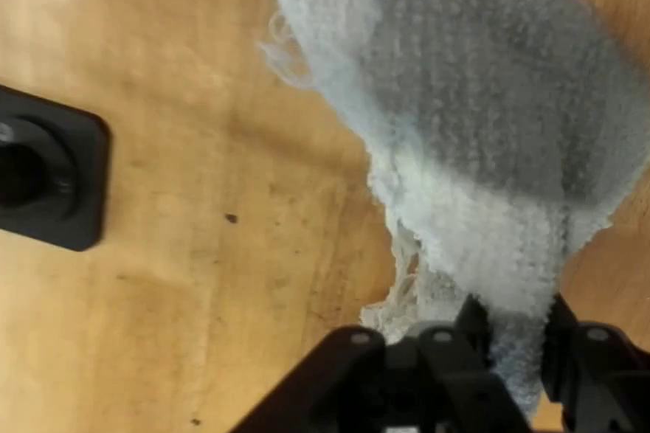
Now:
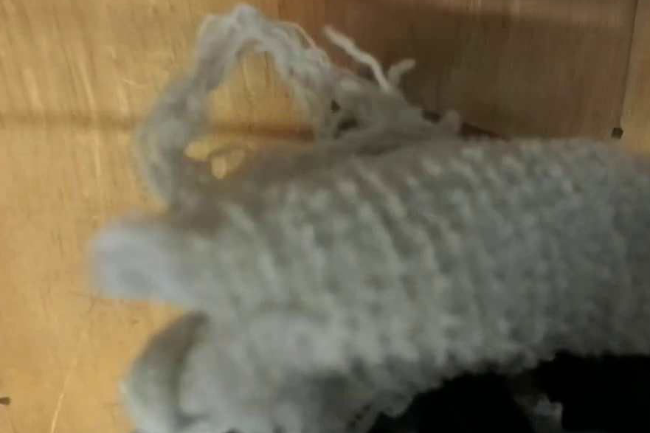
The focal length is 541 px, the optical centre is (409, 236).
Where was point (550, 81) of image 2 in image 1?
out of view
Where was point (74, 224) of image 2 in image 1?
out of view
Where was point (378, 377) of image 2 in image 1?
moved
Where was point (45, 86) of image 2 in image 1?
out of view
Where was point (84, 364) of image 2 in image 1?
out of view
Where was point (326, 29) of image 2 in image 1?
out of view
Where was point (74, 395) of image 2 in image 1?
out of view
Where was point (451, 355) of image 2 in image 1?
moved
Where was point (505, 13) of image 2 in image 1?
out of view
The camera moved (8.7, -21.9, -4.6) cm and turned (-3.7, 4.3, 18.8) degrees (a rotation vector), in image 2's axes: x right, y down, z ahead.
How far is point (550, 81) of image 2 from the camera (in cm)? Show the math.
Same point in image 1: out of view, so can't triangulate
Depth ≈ 24.3 cm
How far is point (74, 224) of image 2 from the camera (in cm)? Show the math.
Same point in image 1: out of view, so can't triangulate
Depth ≈ 24.5 cm
